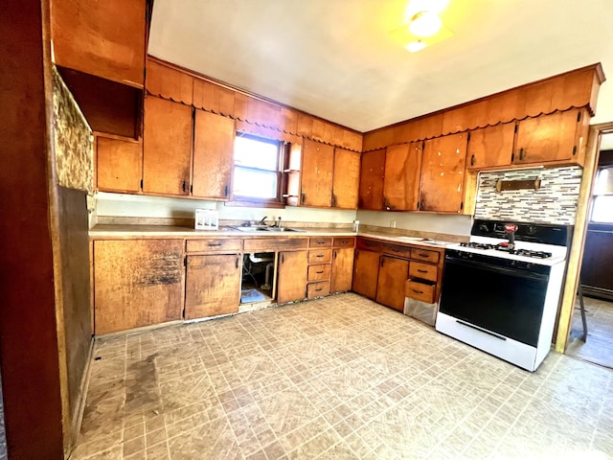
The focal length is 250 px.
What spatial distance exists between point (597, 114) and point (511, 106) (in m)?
0.80

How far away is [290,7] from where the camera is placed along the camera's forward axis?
1.59 m

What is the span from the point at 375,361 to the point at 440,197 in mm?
2107

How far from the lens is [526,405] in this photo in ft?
5.47

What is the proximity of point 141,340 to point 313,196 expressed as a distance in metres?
2.54

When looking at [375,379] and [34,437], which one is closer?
[34,437]

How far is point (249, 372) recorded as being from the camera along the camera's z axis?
72.5 inches

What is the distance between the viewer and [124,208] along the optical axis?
8.47 ft

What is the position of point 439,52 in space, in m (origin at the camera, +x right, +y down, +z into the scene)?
(1.02, -1.37, 1.92)

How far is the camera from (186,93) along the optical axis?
2.50 metres

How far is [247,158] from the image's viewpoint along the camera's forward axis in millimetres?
3285

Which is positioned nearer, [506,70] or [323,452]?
[323,452]

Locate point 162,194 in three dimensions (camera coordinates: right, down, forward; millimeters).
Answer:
(-1449, -361, 2496)

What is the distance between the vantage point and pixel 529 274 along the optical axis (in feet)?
6.86

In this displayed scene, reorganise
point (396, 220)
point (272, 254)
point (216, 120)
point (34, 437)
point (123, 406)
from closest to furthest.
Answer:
point (34, 437) < point (123, 406) < point (216, 120) < point (272, 254) < point (396, 220)

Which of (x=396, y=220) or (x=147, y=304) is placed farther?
(x=396, y=220)

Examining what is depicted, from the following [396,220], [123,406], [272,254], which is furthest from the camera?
[396,220]

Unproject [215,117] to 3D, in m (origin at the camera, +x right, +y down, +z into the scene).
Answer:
(-0.98, -1.22, 2.69)

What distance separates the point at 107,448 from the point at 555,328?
144 inches

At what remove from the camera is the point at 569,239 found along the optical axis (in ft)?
7.86

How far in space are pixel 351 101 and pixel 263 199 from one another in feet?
5.43

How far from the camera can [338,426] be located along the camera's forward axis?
55.6 inches

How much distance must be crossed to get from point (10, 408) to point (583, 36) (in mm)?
3713
